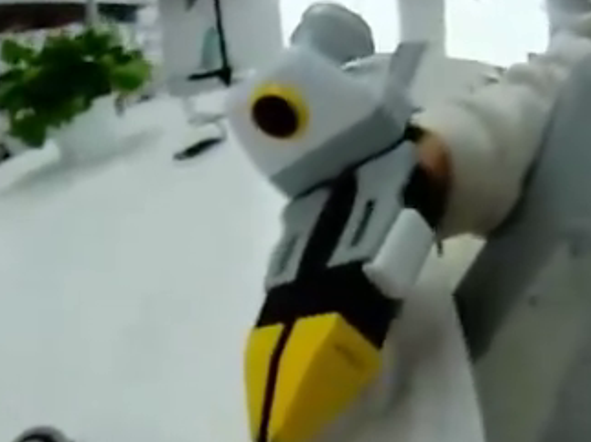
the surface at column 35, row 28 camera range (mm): 2498
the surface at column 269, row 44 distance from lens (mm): 4834
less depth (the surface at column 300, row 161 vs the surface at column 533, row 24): surface at column 300, row 161
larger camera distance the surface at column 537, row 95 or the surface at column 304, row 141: surface at column 537, row 95
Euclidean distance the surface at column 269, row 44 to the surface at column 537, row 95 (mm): 5158
